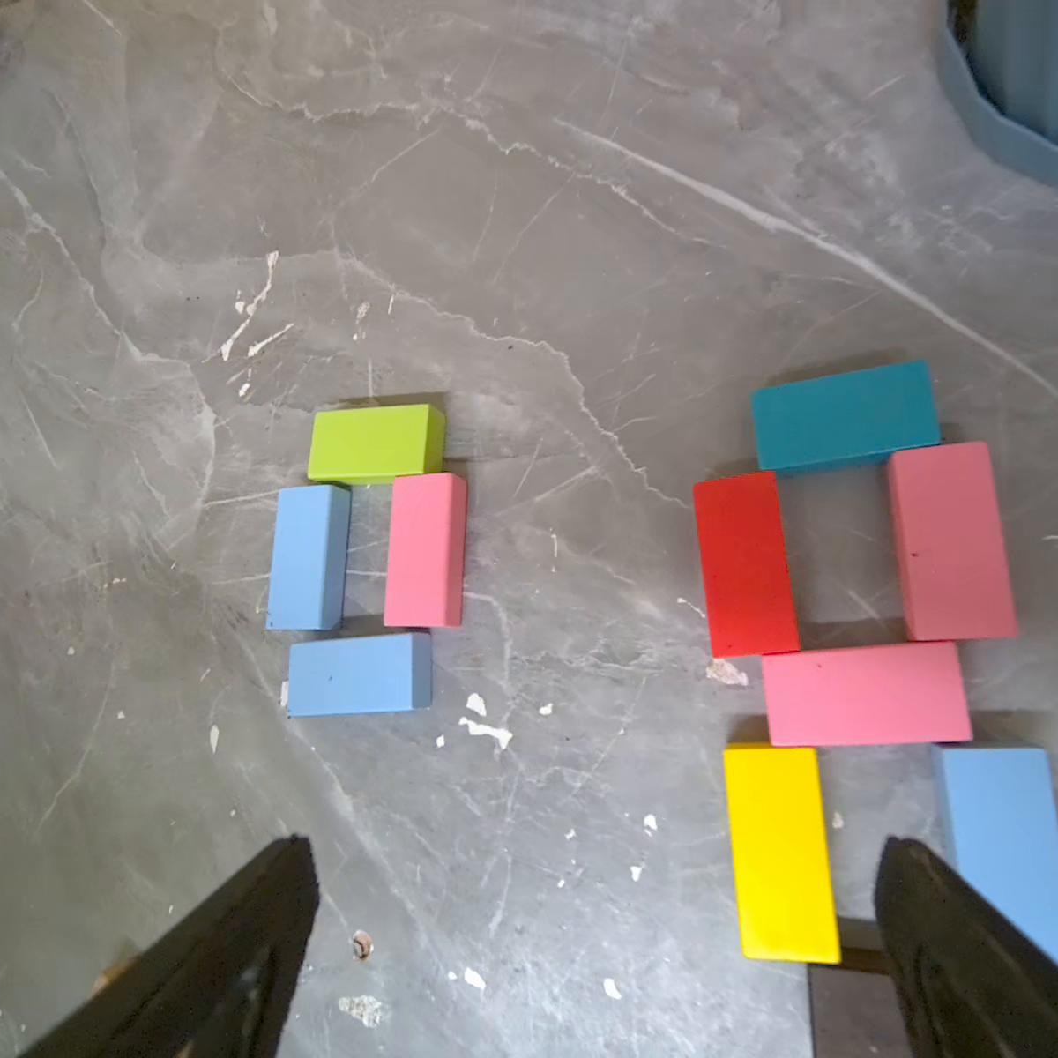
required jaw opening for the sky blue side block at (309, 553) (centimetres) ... 3.3
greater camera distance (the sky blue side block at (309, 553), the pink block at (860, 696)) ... sky blue side block
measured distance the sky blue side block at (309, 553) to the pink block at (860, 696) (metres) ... 0.224
